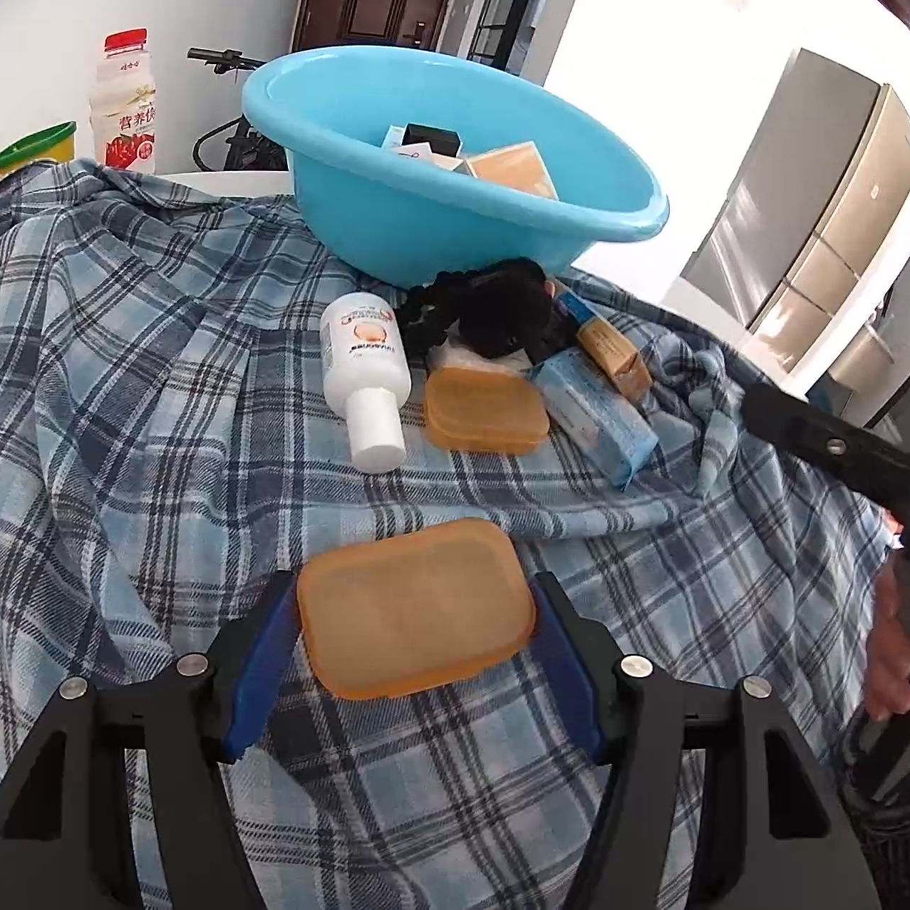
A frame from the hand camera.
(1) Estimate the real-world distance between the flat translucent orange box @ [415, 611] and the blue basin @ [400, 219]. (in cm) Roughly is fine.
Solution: 19 centimetres
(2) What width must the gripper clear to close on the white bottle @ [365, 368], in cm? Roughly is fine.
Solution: 4 centimetres
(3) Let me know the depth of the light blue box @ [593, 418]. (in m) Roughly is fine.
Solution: 0.21 metres
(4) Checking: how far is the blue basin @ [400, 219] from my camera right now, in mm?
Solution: 205 millimetres
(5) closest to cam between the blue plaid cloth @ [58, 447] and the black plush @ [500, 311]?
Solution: The blue plaid cloth
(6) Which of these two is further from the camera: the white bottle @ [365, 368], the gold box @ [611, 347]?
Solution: The gold box
